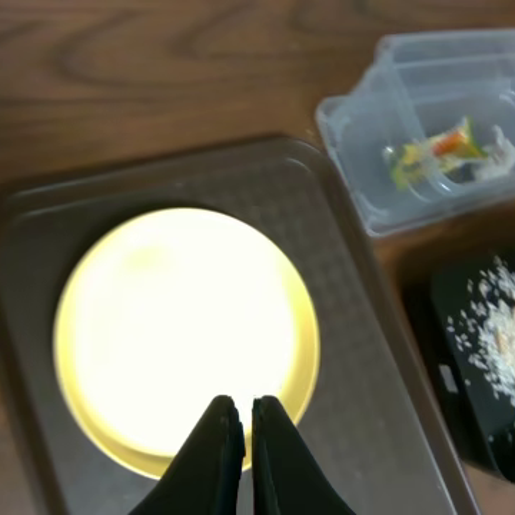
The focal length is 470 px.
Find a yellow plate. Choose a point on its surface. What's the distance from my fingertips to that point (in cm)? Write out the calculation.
Where the fingertips would meet: pixel (235, 422), depth: about 9.5 cm
Yellow plate: pixel (186, 328), depth: about 33.9 cm
Forward = object depth - fingertip depth = 33.9 - 9.5 = 24.4 cm
Right of the fingertips: about -3.8 cm
Down from the fingertips: about 1.7 cm
Distance = sqrt(forward^2 + right^2 + down^2) = sqrt(24.4^2 + (-3.8)^2 + 1.7^2) = 24.8 cm
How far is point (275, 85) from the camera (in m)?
0.433
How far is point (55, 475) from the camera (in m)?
0.284
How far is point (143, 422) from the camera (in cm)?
31.1
